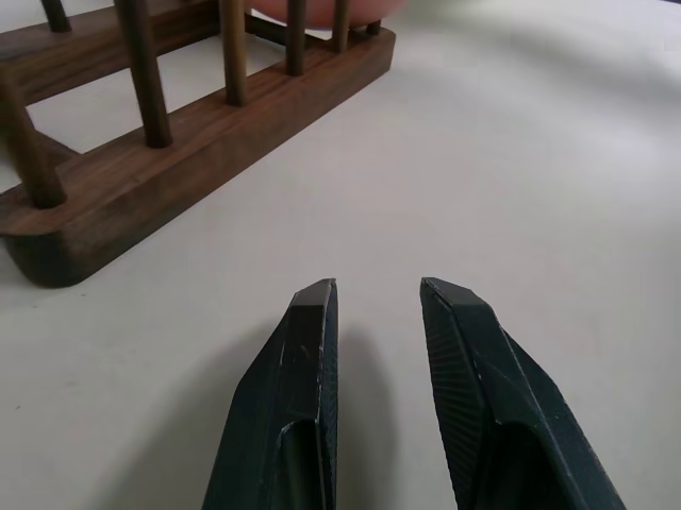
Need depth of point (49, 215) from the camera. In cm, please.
Its depth is about 11.6 centimetres.
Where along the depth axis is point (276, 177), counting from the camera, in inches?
It's 7.1 inches away.
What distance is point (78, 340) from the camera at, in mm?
Depth: 116 millimetres.
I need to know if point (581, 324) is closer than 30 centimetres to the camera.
yes
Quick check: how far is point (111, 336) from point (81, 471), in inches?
Looks like 1.4 inches.
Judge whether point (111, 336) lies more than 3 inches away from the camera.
yes
